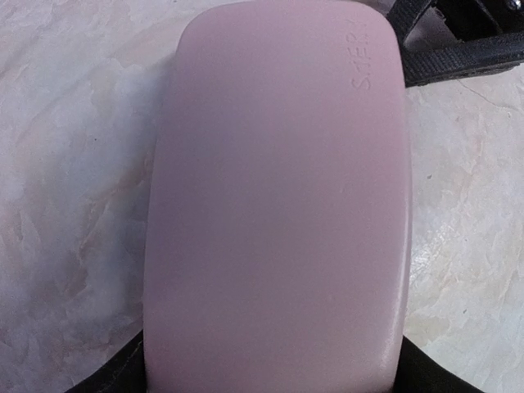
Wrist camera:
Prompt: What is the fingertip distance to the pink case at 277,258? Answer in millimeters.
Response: My estimate: 44 millimeters.

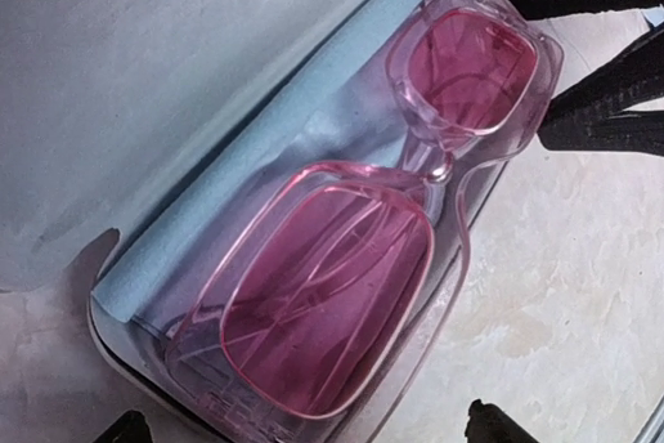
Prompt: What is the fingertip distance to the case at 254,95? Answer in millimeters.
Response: My estimate: 77 millimeters.

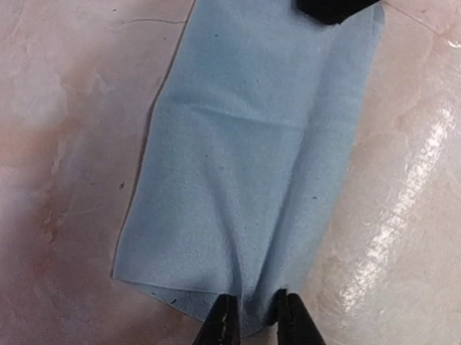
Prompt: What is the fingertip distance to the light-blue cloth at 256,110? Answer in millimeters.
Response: My estimate: 63 millimeters.

